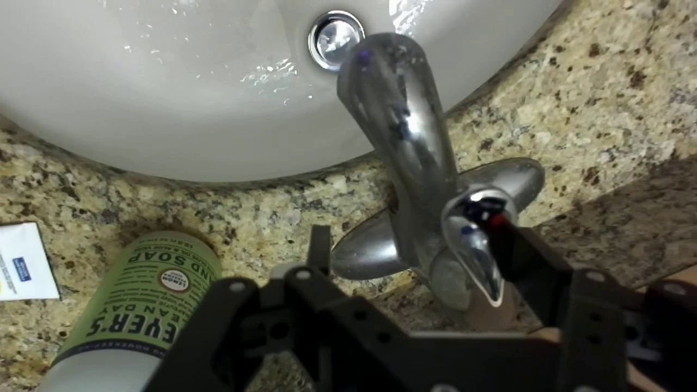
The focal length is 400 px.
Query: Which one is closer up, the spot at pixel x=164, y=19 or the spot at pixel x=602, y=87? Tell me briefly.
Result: The spot at pixel x=164, y=19, by the look of it.
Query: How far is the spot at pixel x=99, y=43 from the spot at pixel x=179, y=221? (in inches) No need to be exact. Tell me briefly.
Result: My estimate is 4 inches.
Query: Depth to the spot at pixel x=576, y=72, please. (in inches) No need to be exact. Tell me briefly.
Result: Roughly 10 inches from the viewpoint.
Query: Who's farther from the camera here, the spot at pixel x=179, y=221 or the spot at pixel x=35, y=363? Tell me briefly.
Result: The spot at pixel x=35, y=363 is further.
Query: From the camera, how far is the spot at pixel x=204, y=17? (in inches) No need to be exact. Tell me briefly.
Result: Looks like 8 inches.
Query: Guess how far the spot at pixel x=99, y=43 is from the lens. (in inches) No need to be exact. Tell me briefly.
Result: The spot at pixel x=99, y=43 sits about 9 inches away.
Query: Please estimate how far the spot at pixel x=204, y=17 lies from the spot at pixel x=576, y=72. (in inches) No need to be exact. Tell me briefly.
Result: 9 inches or so.
